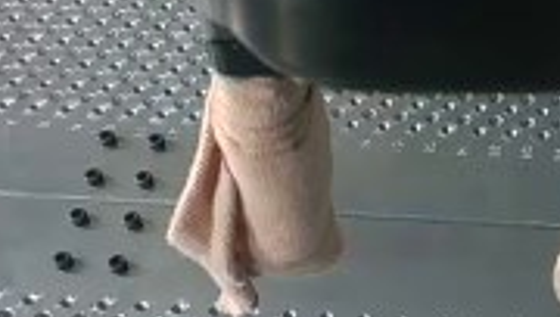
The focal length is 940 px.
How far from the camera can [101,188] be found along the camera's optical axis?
22.62 inches

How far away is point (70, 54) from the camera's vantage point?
65.3cm

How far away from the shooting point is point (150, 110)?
0.612 meters

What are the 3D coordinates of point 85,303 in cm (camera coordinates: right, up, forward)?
(-10.3, -7.8, 52.4)

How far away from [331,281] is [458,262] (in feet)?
0.235

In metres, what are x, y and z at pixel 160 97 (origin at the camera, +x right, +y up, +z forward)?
(-0.075, 0.039, 0.620)

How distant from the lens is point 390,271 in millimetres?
517

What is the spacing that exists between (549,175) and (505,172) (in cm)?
2.6

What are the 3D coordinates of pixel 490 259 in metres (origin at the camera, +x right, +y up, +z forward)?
(0.116, -0.056, 0.516)

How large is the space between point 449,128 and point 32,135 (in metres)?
0.257

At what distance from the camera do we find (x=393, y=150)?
57.4 cm

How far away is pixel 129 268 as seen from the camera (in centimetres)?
53.5

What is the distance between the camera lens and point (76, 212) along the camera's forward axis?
0.563m

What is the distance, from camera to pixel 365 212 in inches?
21.44

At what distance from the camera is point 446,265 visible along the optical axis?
1.692 feet
